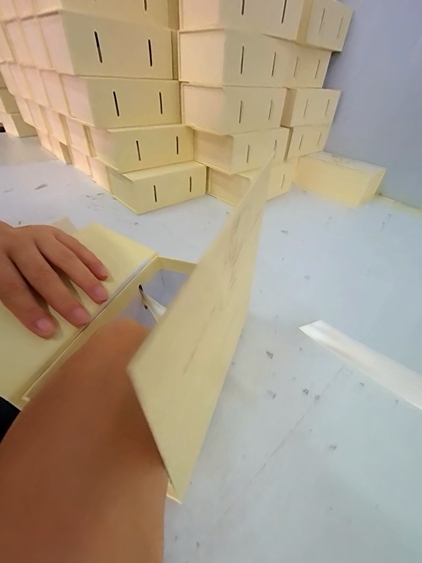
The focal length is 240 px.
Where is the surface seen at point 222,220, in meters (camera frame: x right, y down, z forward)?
(0.020, -0.110, 0.434)

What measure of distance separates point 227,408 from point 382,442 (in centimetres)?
11.9

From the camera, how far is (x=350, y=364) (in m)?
0.23

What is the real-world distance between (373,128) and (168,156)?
0.82 meters

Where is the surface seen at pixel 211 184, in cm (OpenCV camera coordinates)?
(0.0, -20.1, 49.4)

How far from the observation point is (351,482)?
0.16m

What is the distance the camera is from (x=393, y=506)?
0.15m

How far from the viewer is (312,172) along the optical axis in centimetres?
57.6

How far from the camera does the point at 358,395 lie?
207mm

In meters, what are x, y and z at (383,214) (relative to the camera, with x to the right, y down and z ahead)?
(0.351, -0.137, 0.488)

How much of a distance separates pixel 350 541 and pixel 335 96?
692mm

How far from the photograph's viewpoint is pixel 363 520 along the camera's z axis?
0.15 metres

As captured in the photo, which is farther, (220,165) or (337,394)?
(220,165)

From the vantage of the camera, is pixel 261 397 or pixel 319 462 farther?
pixel 261 397

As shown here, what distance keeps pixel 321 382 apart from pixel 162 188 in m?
0.38

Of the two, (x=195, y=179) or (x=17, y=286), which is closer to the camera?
(x=17, y=286)

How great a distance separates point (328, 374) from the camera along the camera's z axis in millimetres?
220

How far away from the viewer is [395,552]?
5.49 inches

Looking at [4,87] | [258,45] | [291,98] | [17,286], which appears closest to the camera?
[17,286]

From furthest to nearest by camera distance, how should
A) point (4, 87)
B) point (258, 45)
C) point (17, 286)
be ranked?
point (4, 87) > point (258, 45) > point (17, 286)

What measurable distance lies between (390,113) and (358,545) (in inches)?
41.60

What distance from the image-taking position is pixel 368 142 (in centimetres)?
90.0

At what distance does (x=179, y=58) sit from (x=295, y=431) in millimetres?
531
